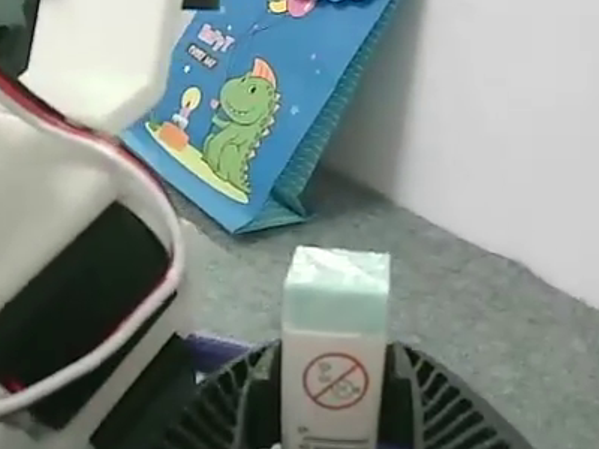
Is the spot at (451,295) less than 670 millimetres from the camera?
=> Yes.
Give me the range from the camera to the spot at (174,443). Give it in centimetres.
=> 9.4 centimetres.
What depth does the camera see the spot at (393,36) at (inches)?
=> 21.4 inches.
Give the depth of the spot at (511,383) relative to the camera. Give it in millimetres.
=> 379 millimetres.
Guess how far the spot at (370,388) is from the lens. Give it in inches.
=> 4.3 inches.
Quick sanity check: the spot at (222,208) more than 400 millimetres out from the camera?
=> Yes.
